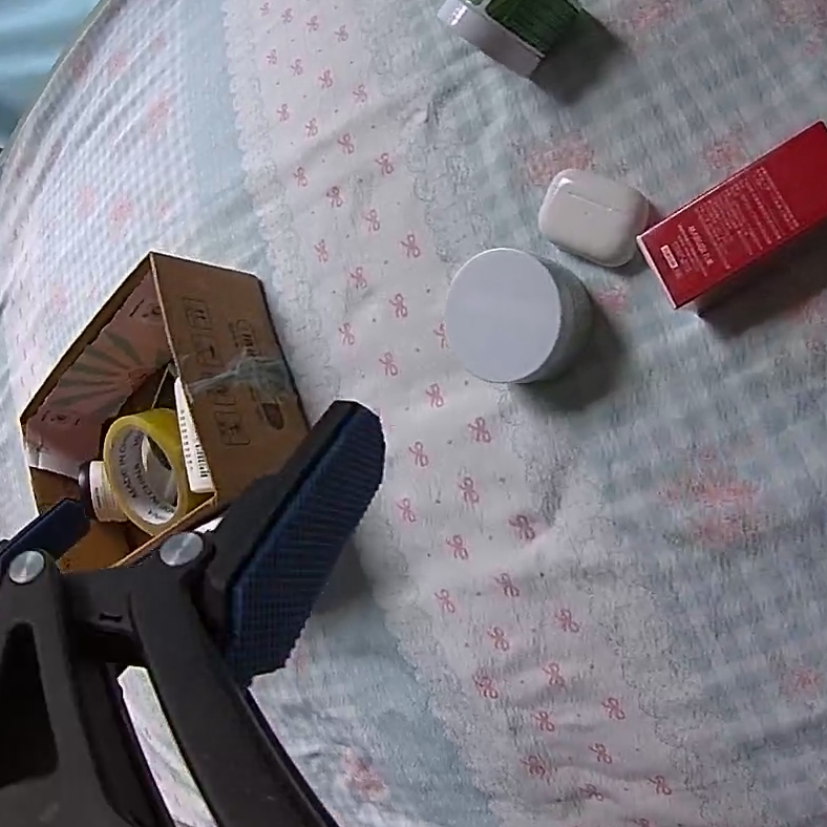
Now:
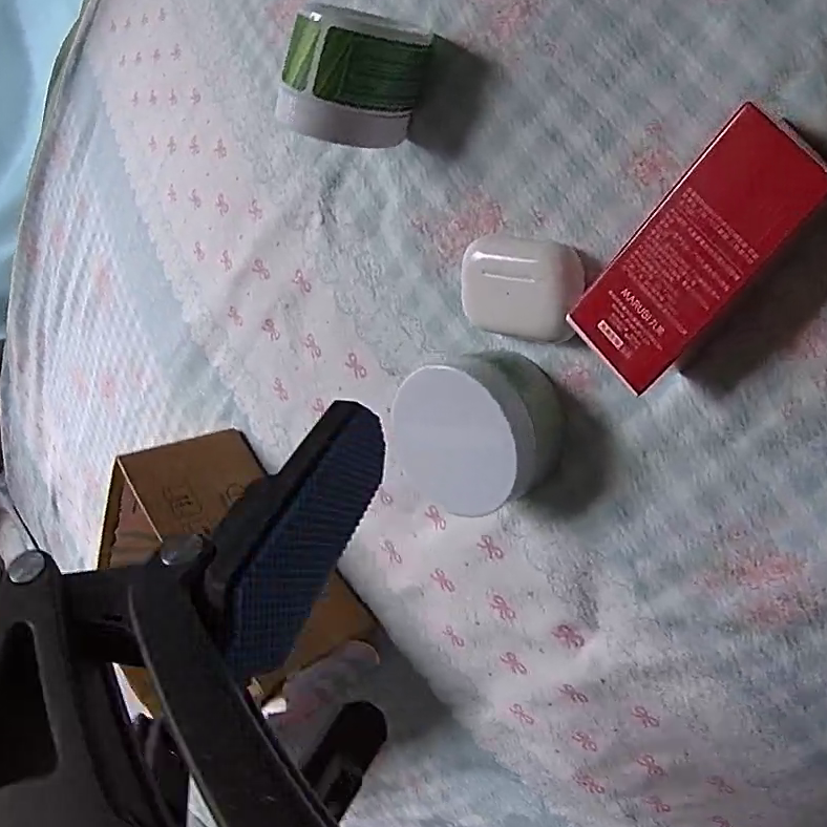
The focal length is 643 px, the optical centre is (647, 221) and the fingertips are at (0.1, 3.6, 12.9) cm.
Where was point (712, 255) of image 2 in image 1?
[765, 217]
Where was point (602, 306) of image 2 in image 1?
[669, 235]
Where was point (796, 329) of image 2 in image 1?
[801, 299]
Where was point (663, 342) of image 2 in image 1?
[709, 271]
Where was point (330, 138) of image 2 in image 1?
[484, 49]
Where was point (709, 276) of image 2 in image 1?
[759, 231]
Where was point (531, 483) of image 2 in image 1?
[553, 368]
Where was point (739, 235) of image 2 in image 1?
[789, 208]
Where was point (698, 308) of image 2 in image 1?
[744, 252]
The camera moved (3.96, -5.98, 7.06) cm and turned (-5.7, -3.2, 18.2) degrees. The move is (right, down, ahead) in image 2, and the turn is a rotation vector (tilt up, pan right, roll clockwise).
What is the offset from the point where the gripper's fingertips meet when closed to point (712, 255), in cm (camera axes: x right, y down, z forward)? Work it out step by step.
In image 1: (765, 217)
Lens distortion: small
Corrected for the turn = (765, 217) rotated by (5.7, 3.2, -18.2) degrees = (786, 110)
Disparity in y = 110 − 255 = -145 px
Pixels from centre = 110 − 221 = -111 px
Depth = (focal length × move down − pixels from centre × move ahead) ÷ disparity = (643 × (-5.98) − (-111) × 7.06) ÷ (-145) = (-3845.14 − (-783.66)) ÷ (-145) = -3061.48 ÷ (-145) = 21.1 cm
Right of the camera = (x − centre x) × depth ÷ focal length = (712 − 647) × 21.1 ÷ 643 = 2.1 cm
Down from the camera = (y − centre y) × depth ÷ focal length = (255 − 221) × 21.1 ÷ 643 = 1.1 cm
Offset = (right, down, depth) − fingertips = (2.1, 1.1, 21.1) − (0.1, 3.6, 12.9) = (2.0, -2.5, 8.2) cm
Between the fingers? no
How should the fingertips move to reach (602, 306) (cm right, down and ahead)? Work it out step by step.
In image 1: (669, 235)
Lens distortion: small
Corrected for the turn = (669, 235) rotated by (5.7, 3.2, -18.2) degrees = (698, 159)
Disparity in y = 159 − 306 = -147 px
Pixels from centre = 159 − 221 = -62 px
Depth = (focal length × move down − pixels from centre × move ahead) ÷ disparity = (643 × (-5.98) − (-62) × 7.06) ÷ (-147) = (-3845.14 − (-437.72)) ÷ (-147) = -3407.42 ÷ (-147) = 23.2 cm
Right of the camera = (x − centre x) × depth ÷ focal length = (602 − 647) × 23.2 ÷ 643 = -1.6 cm
Down from the camera = (y − centre y) × depth ÷ focal length = (306 − 221) × 23.2 ÷ 643 = 3.1 cm
Offset = (right, down, depth) − fingertips = (-1.6, 3.1, 23.2) − (0.1, 3.6, 12.9) = (-1.7, -0.5, 10.3) cm
Between the fingers? no
